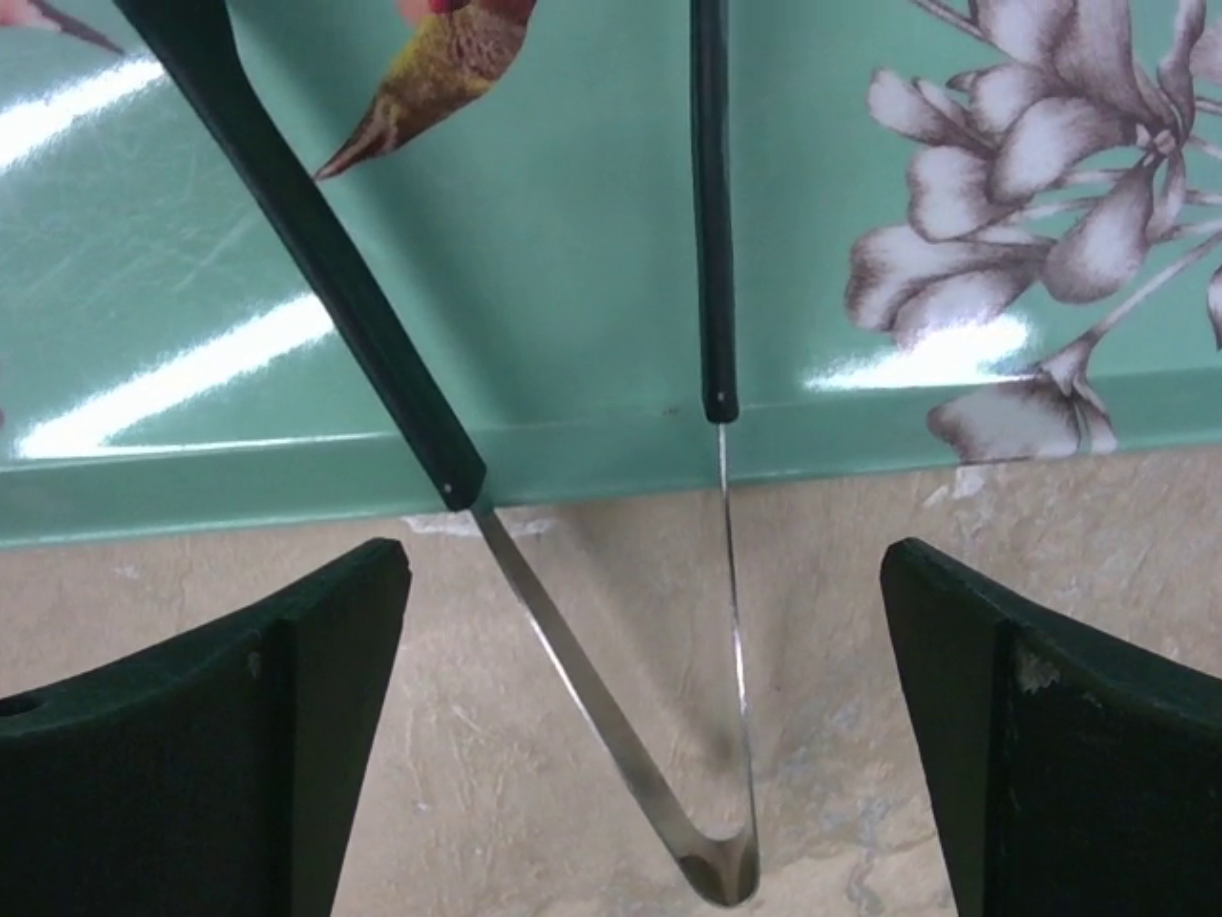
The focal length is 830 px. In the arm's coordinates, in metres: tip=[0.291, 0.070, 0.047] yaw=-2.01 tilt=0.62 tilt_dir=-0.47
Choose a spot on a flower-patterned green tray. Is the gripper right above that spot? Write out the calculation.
Flower-patterned green tray: at (1091, 243)
Spot straight below the gripper: (643, 494)
Offset right in the picture ≈ 0.092 m
Offset up in the picture ≈ 0.054 m
Picture right, in the arm's axes = (cos(yaw), sin(yaw)) = (cos(-2.01), sin(-2.01)) = (-0.425, -0.905)
Picture up, in the arm's axes = (-sin(yaw), cos(yaw)) = (0.905, -0.425)
Move = offset right * picture right + offset up * picture up = 0.092 * (-0.425, -0.905) + 0.054 * (0.905, -0.425) = (0.010, -0.106) m
Goal = tip + move = (0.291, 0.070) + (0.010, -0.106) = (0.301, -0.036) m
Length of the move = sqrt(0.010^2 + (-0.106)^2) = 0.106 m
Lined up (within 0.02 m)? 0.106 >= 0.02, so no
